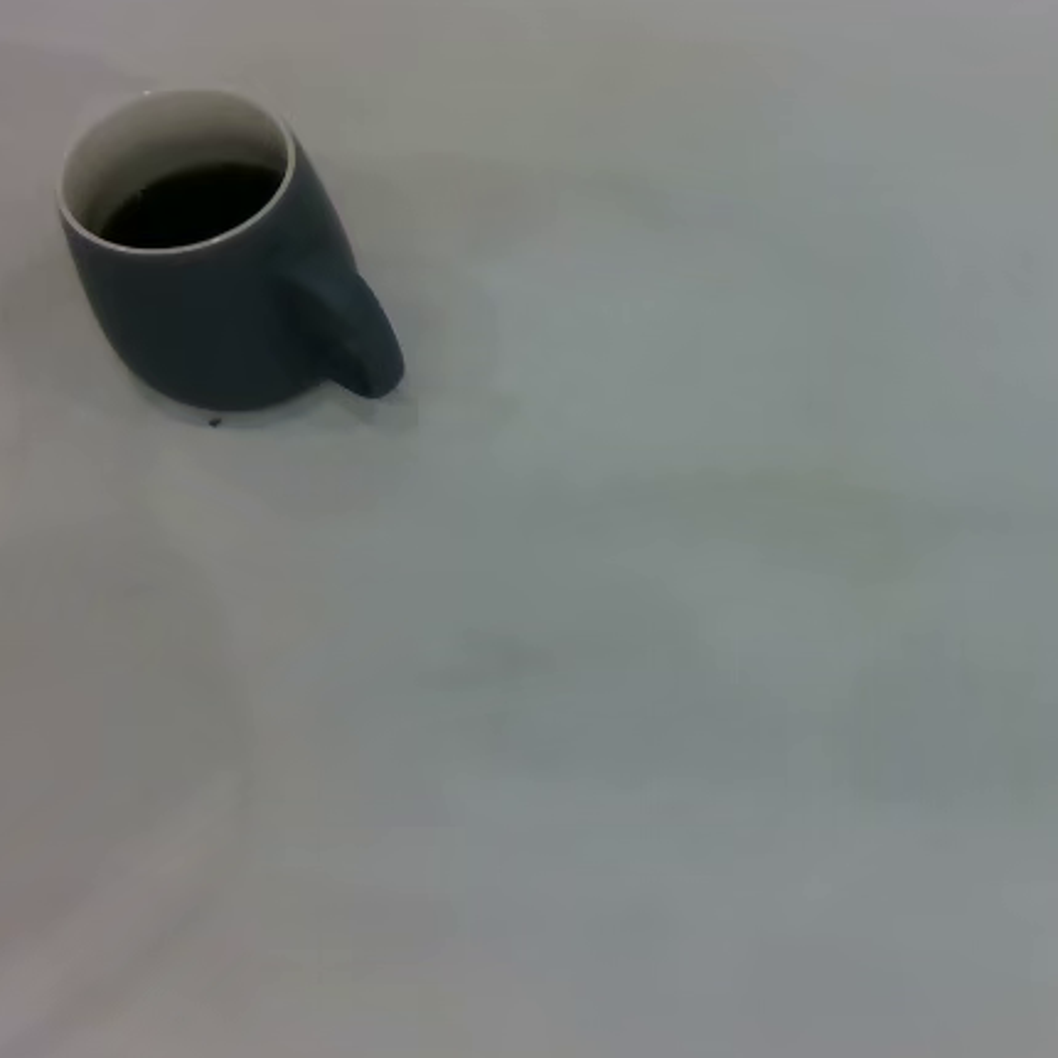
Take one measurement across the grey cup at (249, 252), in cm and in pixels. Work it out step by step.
Physical size ~ 9.6 cm
Edges: (98, 324), (334, 212)
Apparent size = sqrt((334 - 98)**2 + (324 - 212)**2) = 261 px
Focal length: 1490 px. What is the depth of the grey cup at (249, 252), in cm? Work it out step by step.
Distance = focal length * physical size / apparent size = 1490 * 9.6 / 261 = 54.8 cm
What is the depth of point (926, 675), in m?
0.525
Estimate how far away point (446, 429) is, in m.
0.574
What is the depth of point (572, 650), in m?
0.528
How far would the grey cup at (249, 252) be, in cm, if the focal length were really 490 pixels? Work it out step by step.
Distance = focal length * physical size / apparent size = 490 * 9.6 / 261 = 18.0 cm
